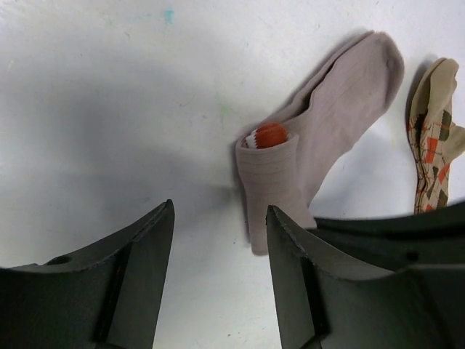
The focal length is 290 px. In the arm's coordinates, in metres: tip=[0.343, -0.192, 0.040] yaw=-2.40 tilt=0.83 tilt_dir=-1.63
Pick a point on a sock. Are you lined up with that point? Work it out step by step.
Sock: pixel (354, 89)
Spot straight below the gripper: (191, 192)
Offset right in the image ~ 0.144 m
Offset up in the image ~ 0.058 m
Image right, in the arm's axes = (cos(yaw), sin(yaw)) = (cos(-2.40), sin(-2.40)) = (-0.737, -0.675)
Image up, in the arm's axes = (-sin(yaw), cos(yaw)) = (0.675, -0.737)
Move = offset right * image right + offset up * image up = 0.144 * (-0.737, -0.675) + 0.058 * (0.675, -0.737) = (-0.067, -0.140) m
New position = tip + move = (0.343, -0.192) + (-0.067, -0.140) = (0.276, -0.332) m
Length of the move = sqrt((-0.067)**2 + (-0.140)**2) = 0.155 m
Lined up (within 0.02 m)? 0.155 >= 0.02, so no
